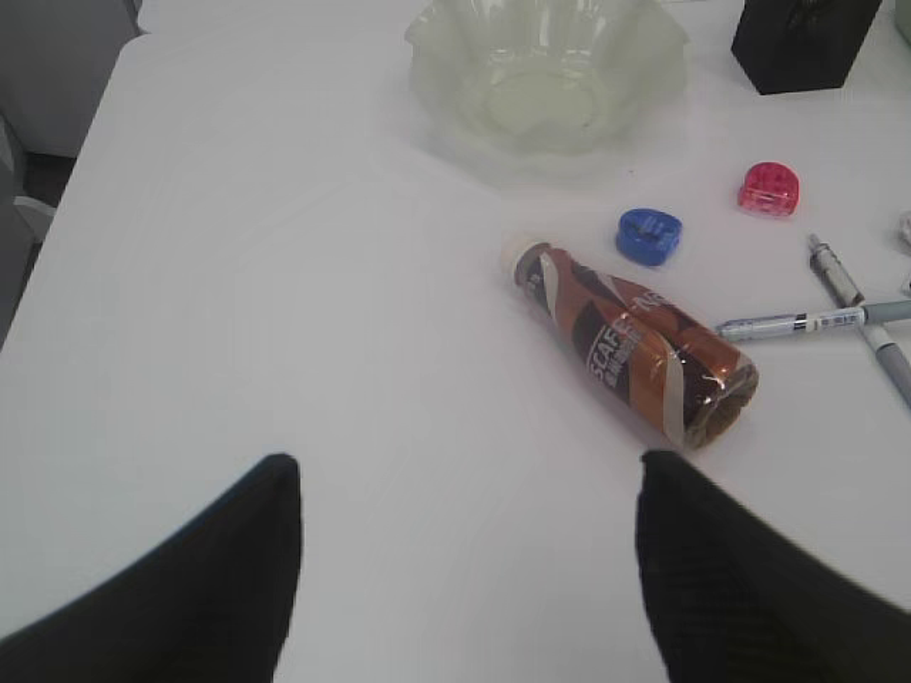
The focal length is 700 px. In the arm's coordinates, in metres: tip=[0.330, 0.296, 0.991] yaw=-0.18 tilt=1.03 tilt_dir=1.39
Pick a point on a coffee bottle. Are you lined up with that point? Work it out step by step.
Coffee bottle: at (632, 339)
Going straight down, the gripper lands: below the picture
Error right in the picture ≈ 0.089 m
Error up in the picture ≈ 0.168 m
Picture right, in the arm's axes = (cos(yaw), sin(yaw)) = (cos(-0.18), sin(-0.18)) = (0.984, -0.179)
Picture up, in the arm's axes = (-sin(yaw), cos(yaw)) = (0.179, 0.984)
Move = error right × picture right + error up × picture up = 0.089 × (0.984, -0.179) + 0.168 × (0.179, 0.984) = (0.118, 0.149) m
Goal = tip + move = (0.330, 0.296) + (0.118, 0.149) = (0.448, 0.445) m
Distance to move = √(0.118² + 0.149²) = 0.190 m
Lined up (within 0.02 m)? 0.190 ≥ 0.02, so no
